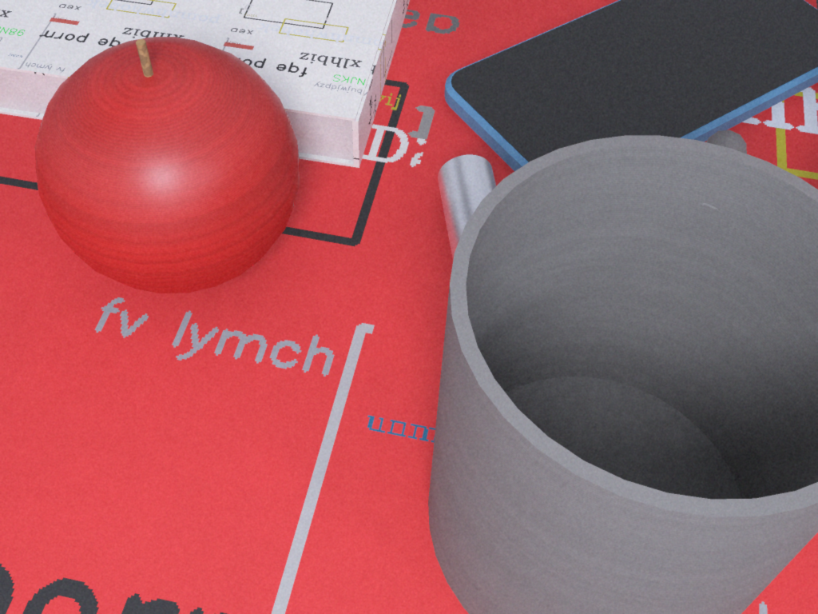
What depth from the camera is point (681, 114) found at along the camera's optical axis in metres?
0.333

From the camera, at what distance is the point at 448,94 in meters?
0.339

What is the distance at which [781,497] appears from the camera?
0.151 metres

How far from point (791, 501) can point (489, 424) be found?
51 mm

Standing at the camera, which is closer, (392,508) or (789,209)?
(789,209)

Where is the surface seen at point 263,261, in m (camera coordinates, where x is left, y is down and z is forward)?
(0.046, -0.015, 0.299)

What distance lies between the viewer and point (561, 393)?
26.8 cm

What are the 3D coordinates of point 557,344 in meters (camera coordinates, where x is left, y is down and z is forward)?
(-0.040, 0.010, 0.257)

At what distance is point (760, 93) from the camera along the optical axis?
1.116ft

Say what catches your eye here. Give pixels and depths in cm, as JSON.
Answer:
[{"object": "mug", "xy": [635, 376], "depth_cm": 26.6}]

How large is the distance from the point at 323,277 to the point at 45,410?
3.54 inches

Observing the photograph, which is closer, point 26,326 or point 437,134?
point 26,326

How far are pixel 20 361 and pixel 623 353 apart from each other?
173 millimetres

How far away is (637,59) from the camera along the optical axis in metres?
0.350

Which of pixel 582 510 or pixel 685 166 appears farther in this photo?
pixel 685 166

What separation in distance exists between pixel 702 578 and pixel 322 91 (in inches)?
8.07

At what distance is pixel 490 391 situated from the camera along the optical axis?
0.529 feet

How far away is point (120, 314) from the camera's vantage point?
285 millimetres
